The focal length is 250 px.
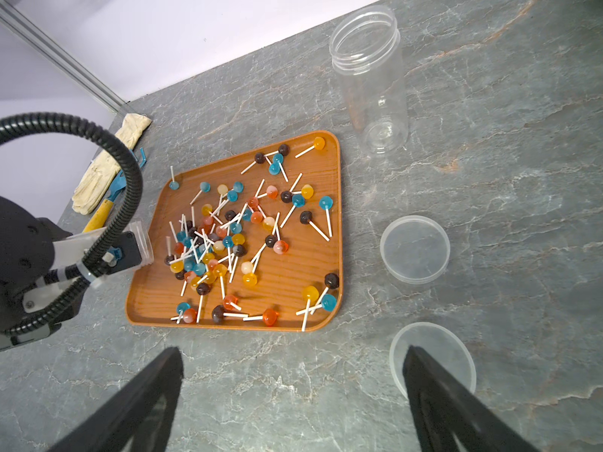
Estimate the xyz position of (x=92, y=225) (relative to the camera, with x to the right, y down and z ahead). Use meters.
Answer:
(-0.397, -0.001, 0.464)

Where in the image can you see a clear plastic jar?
(375, 90)

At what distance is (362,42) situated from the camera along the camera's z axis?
20.3 centimetres

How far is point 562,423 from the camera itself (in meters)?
0.16

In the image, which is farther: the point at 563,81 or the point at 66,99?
the point at 66,99

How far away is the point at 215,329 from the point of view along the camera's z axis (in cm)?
28.5

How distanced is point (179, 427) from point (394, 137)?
35.6cm

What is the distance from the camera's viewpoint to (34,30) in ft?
1.85

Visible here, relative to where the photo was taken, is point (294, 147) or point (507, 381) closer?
point (507, 381)

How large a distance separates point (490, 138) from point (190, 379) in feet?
1.24

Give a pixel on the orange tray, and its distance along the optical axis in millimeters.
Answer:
(299, 269), 268 millimeters

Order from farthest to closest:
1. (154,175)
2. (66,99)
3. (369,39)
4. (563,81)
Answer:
1. (66,99)
2. (154,175)
3. (563,81)
4. (369,39)

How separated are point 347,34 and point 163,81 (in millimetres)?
625

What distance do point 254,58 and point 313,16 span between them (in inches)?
5.04

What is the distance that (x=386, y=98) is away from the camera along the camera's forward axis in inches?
8.85

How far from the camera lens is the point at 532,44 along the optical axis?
0.870 ft

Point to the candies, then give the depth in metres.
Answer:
(210, 242), 0.322 metres

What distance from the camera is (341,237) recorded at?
252mm

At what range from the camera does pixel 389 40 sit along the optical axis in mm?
190

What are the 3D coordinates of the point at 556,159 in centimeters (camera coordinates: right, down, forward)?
(21.0, -5.1, 21.7)
